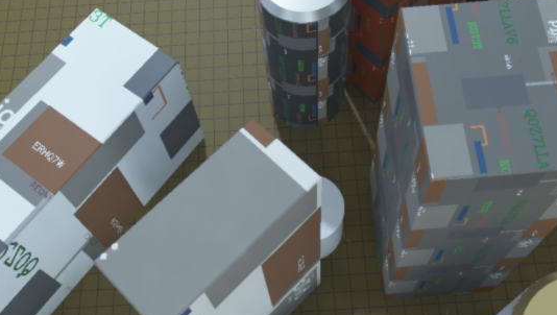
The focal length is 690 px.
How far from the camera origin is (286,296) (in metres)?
0.383

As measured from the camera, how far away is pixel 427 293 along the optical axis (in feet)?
1.378

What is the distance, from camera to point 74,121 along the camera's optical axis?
37.8 centimetres

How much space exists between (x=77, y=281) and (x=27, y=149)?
0.108 meters

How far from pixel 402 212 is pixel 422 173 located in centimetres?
6.3

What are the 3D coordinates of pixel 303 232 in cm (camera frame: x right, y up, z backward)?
(1.1, -3.4, -31.3)

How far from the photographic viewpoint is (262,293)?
0.334 m

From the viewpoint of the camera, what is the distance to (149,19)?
0.525m

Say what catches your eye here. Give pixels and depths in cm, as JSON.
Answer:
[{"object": "can", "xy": [305, 32], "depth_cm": 37.0}]

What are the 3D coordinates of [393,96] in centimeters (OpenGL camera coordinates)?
(5.3, 2.8, -31.7)

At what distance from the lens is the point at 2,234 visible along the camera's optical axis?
353 millimetres

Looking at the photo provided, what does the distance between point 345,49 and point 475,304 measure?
176 millimetres

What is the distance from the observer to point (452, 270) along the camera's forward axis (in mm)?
373

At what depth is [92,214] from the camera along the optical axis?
407 millimetres
